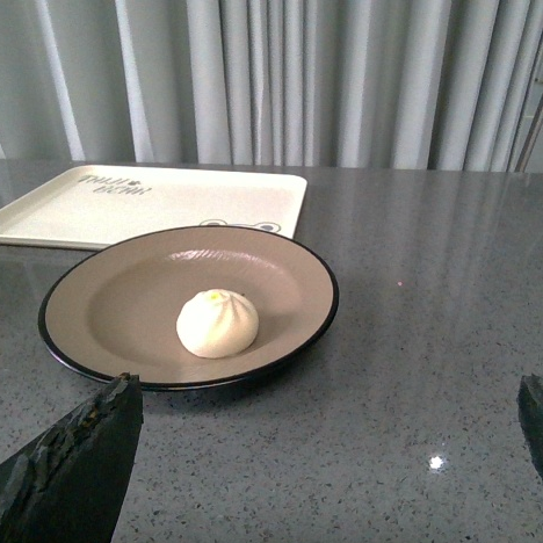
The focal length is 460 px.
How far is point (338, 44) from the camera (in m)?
0.711
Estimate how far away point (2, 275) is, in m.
0.463
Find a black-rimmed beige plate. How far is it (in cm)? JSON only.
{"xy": [109, 313], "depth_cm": 36.7}
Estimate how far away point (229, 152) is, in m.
0.790
